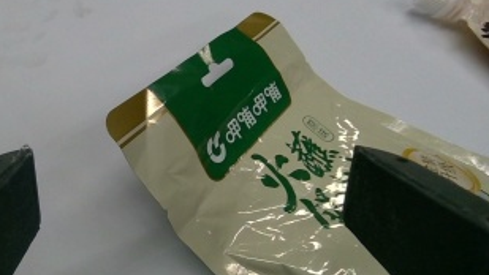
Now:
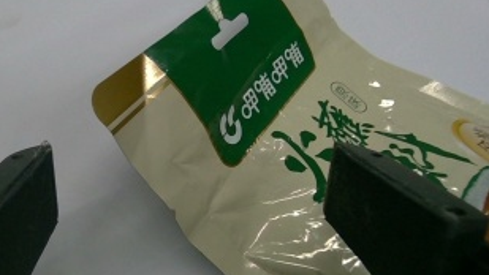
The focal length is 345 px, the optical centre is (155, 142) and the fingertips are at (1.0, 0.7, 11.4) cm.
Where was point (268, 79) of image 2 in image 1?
[249, 112]
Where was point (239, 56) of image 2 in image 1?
[225, 92]
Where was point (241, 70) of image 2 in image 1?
[226, 103]
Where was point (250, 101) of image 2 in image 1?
[234, 129]
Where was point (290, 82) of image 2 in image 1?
[268, 115]
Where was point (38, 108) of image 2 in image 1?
[61, 130]
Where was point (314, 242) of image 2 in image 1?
[284, 244]
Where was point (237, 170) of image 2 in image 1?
[221, 184]
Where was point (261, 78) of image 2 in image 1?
[244, 110]
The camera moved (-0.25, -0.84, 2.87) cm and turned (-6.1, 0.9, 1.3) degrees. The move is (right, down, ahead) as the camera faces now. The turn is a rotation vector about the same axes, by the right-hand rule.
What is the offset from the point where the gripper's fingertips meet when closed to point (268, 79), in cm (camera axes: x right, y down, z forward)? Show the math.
Match in image 1: (249, 112)
Lens distortion: small
Corrected for the turn = (249, 112) rotated by (6.1, -0.9, -1.3) degrees = (243, 73)
Disparity in x = 243 - 268 = -25 px
Pixels from centre = 243 - 155 = 88 px
Depth = (focal length * move right - pixels from centre * move ahead) / disparity = (345 * (-0.25) - 88 * 2.87) / (-25) = (-86.25 - 252.56) / (-25) = -338.81 / (-25) = 13.6 cm
Right of the camera = (x - centre x) * depth / focal length = (268 - 155) * 13.6 / 345 = 4.5 cm
Down from the camera = (y - centre y) * depth / focal length = (79 - 142) * 13.6 / 345 = -2.5 cm
From the fingertips = (right, down, depth) - fingertips = (4.5, -2.5, 13.6) - (1.0, 0.7, 11.4) = (3.5, -3.2, 2.2) cm
Would the fingertips close on that exact spot? no
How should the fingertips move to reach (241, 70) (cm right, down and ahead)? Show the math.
Match in image 1: (226, 103)
Lens distortion: small
Corrected for the turn = (226, 103) rotated by (6.1, -0.9, -1.3) degrees = (220, 64)
Disparity in x = 220 - 241 = -21 px
Pixels from centre = 220 - 155 = 65 px
Depth = (focal length * move right - pixels from centre * move ahead) / disparity = (345 * (-0.25) - 65 * 2.87) / (-21) = (-86.25 - 186.55) / (-21) = -272.8 / (-21) = 13.0 cm
Right of the camera = (x - centre x) * depth / focal length = (241 - 155) * 13.0 / 345 = 3.2 cm
Down from the camera = (y - centre y) * depth / focal length = (70 - 142) * 13.0 / 345 = -2.7 cm
From the fingertips = (right, down, depth) - fingertips = (3.2, -2.7, 13.0) - (1.0, 0.7, 11.4) = (2.2, -3.4, 1.6) cm
Would the fingertips close on that exact spot? no
